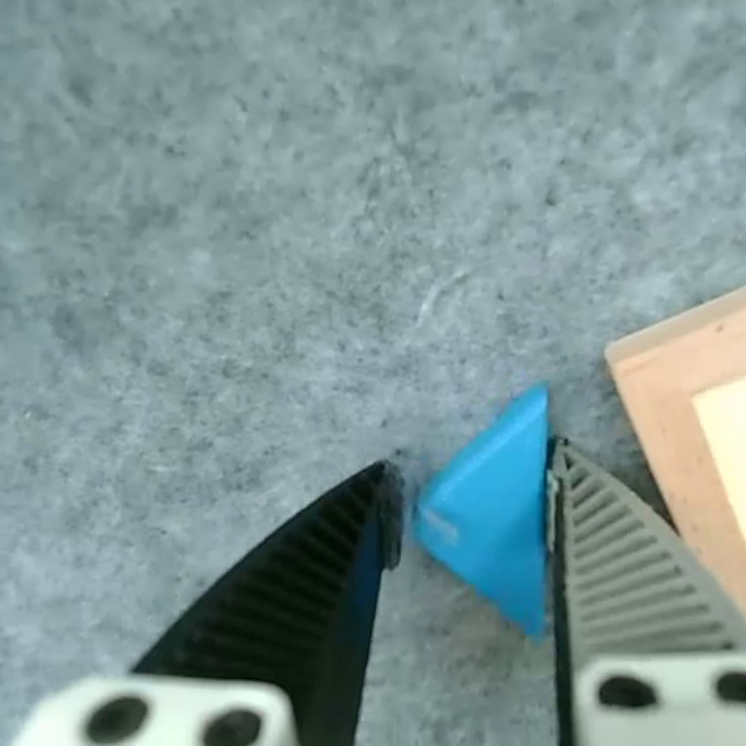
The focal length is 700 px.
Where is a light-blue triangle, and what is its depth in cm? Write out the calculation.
Pixel: (495, 507)
Opposite edges: (414, 510), (544, 511)
Span in the image = sqrt((544 - 414)^2 + (511 - 510)^2) = 130 px
Physical span: about 2.1 cm
Distance = focal length * physical span / span in the image = 700 * 2.1 / 130 = 11.3 cm
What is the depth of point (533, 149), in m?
0.093
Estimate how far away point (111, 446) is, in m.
0.112
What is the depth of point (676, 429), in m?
0.100
